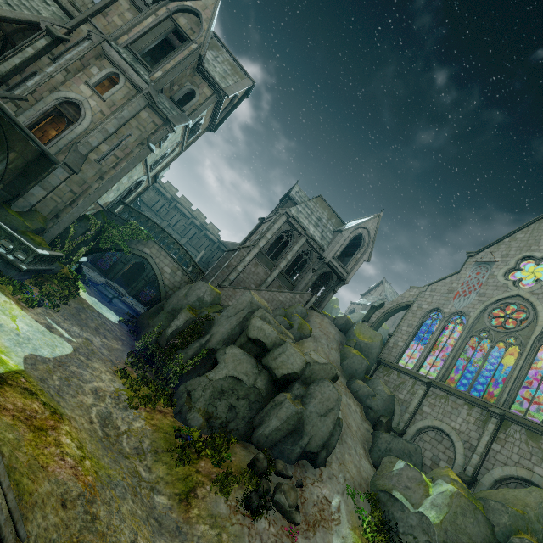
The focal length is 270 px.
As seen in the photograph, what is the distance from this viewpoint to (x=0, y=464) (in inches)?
170

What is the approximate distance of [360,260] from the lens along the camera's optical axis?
3269 cm

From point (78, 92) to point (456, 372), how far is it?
1652 inches

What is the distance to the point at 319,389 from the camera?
47.0 ft

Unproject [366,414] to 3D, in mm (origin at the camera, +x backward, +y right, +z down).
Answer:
(-20438, 7185, 10762)

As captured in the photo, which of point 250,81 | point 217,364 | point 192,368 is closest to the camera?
point 217,364

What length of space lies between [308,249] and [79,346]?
77.3 feet

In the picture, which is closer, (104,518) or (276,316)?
(104,518)

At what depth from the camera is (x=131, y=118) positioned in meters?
18.6

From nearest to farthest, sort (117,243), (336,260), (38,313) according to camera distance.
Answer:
(38,313), (117,243), (336,260)

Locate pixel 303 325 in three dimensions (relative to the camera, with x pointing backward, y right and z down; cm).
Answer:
(-2436, 285, 483)

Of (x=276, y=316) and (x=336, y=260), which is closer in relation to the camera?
(x=276, y=316)

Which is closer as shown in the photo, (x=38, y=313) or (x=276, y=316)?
(x=38, y=313)

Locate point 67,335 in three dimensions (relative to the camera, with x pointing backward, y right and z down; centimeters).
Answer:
(-1355, -1018, 320)

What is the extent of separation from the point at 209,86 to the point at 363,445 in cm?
2867

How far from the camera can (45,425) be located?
720 centimetres

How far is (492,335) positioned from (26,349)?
28.4 metres

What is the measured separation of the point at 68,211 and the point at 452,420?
28.9 metres

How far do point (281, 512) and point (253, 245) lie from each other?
72.0ft

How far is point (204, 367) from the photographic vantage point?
17.2 m

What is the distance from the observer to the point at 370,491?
1402cm

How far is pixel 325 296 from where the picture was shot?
3231 centimetres

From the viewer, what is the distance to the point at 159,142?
20.0m
